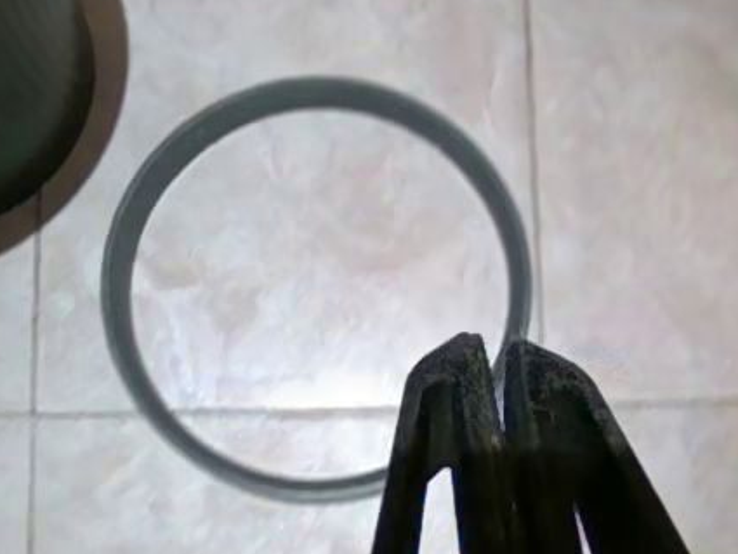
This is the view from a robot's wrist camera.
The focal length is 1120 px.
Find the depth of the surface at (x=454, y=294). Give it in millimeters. 679 mm.
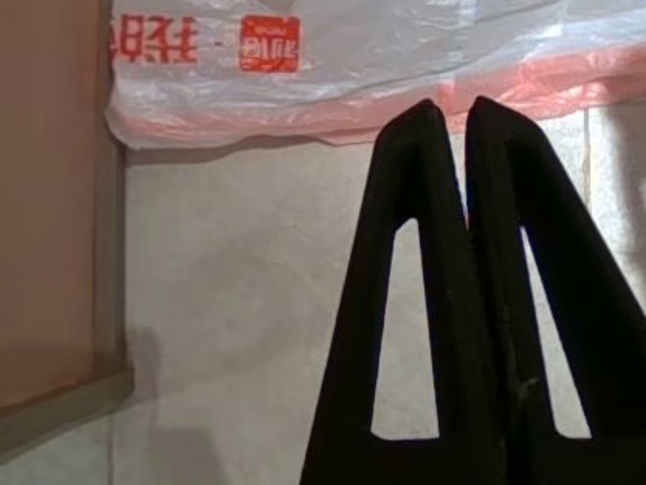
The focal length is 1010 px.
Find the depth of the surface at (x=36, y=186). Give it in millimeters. 501 mm.
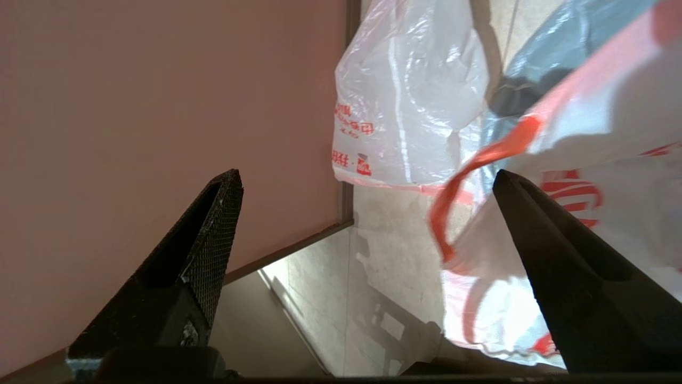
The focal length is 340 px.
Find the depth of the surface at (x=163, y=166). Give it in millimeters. 540 mm.
